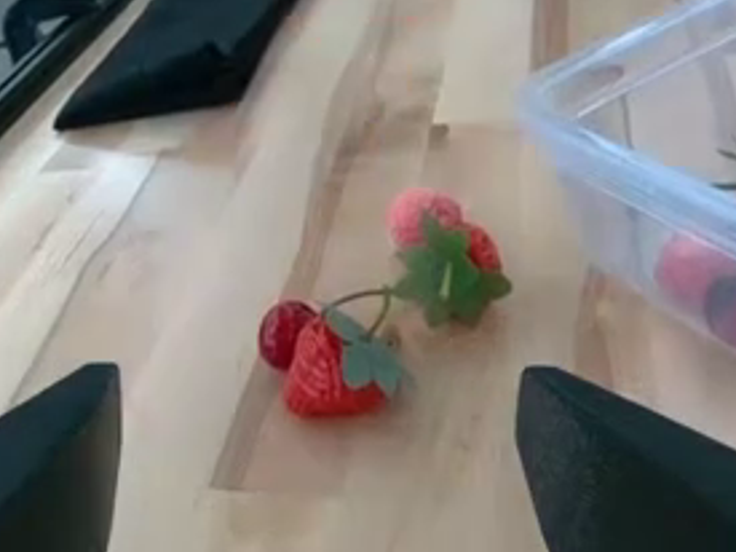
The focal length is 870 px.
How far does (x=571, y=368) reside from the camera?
295 millimetres

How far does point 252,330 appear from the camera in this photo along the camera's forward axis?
335 mm

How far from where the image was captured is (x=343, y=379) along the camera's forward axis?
0.282 metres

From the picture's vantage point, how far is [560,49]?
48.3 centimetres

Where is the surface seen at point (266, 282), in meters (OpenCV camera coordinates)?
(-0.043, 0.003, 0.359)

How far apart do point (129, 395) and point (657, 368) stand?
18.2cm

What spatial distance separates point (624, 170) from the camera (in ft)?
0.878

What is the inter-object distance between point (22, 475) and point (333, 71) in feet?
1.521

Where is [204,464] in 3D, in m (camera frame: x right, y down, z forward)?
(-0.055, 0.063, 0.286)

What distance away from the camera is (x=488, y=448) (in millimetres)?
273

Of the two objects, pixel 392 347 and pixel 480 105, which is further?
pixel 480 105

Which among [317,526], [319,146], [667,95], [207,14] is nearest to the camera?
[317,526]

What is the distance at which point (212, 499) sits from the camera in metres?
0.274

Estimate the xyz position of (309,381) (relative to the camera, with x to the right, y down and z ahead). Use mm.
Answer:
(-20, 35, 287)

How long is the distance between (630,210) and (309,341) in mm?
110

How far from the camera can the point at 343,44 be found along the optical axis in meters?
0.541

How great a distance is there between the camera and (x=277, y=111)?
19.12 inches

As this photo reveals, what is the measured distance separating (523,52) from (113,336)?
277 mm

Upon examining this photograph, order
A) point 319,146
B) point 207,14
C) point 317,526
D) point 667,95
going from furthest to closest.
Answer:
point 207,14
point 319,146
point 667,95
point 317,526

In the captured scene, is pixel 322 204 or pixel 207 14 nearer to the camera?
pixel 322 204

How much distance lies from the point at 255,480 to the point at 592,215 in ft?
0.472

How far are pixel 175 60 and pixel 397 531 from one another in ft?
1.152

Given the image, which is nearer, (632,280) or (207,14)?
(632,280)
